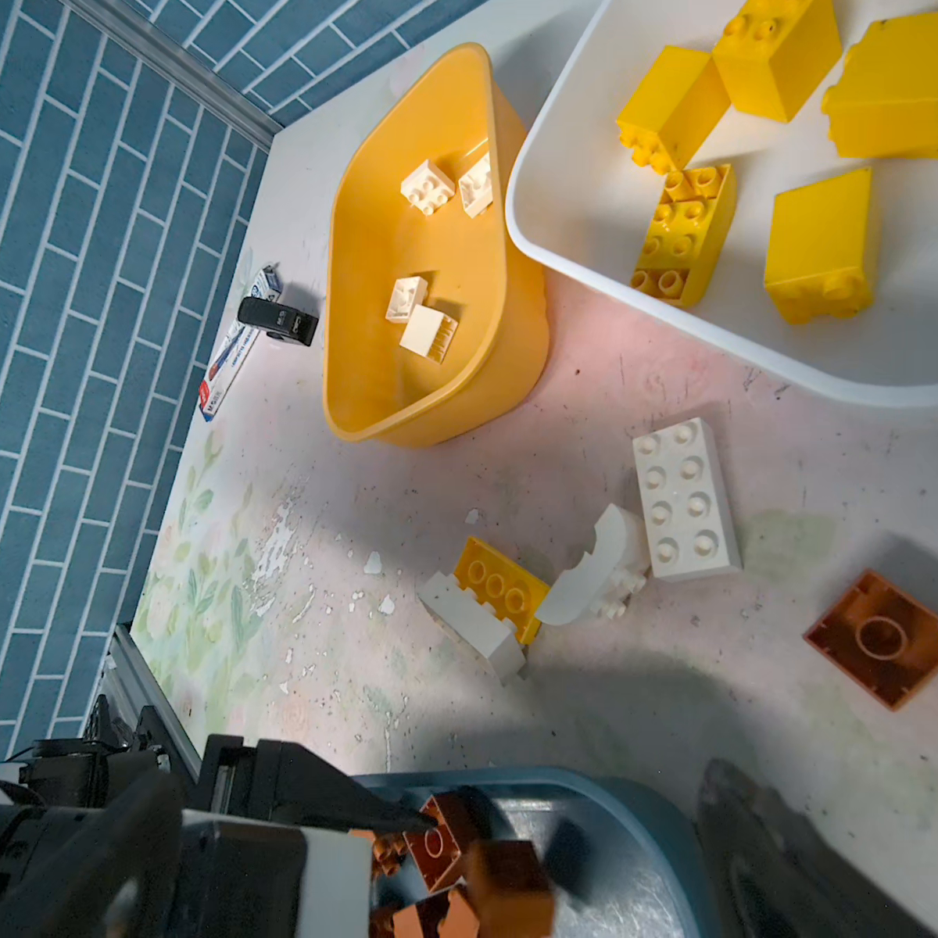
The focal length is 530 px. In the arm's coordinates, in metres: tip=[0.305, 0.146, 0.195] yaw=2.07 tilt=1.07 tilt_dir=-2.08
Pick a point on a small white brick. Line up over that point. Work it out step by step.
Small white brick: pixel (690, 529)
Where the gripper would land: (732, 743)
Gap right in the picture ≈ 0.006 m (as if seen from straight overhead; perspective puts the point's pixel left of the landing spot)
Gap up in the picture ≈ 0.080 m
Picture right, in the arm's axes = (cos(yaw), sin(yaw)) = (cos(2.07), sin(2.07)) = (-0.479, 0.878)
Picture up, in the arm's axes = (-sin(yaw), cos(yaw)) = (-0.878, -0.479)
Move = gap right × picture right + gap up × picture up = 0.006 × (-0.479, 0.878) + 0.080 × (-0.878, -0.479) = (-0.073, -0.033) m
New position = tip + move = (0.305, 0.146) + (-0.073, -0.033) = (0.232, 0.113) m
Length of the move = √((-0.073)² + (-0.033)²) = 0.080 m
Lined up before the move (within 0.02 m)? 0.080 ≥ 0.02, so no
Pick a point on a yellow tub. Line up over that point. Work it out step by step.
Yellow tub: pixel (382, 379)
Where the gripper would land: (732, 743)
Gap right in the picture ≈ -0.198 m
Gap up in the picture ≈ 0.239 m
Picture right, in the arm's axes = (cos(yaw), sin(yaw)) = (cos(2.07), sin(2.07)) = (-0.479, 0.878)
Picture up, in the arm's axes = (-sin(yaw), cos(yaw)) = (-0.878, -0.479)
Move = gap right × picture right + gap up × picture up = -0.198 × (-0.479, 0.878) + 0.239 × (-0.878, -0.479) = (-0.115, -0.288) m
New position = tip + move = (0.305, 0.146) + (-0.115, -0.288) = (0.190, -0.142) m
Length of the move = √((-0.115)² + (-0.288)²) = 0.310 m
Lined up before the move (within 0.02 m)? 0.310 ≥ 0.02, so no
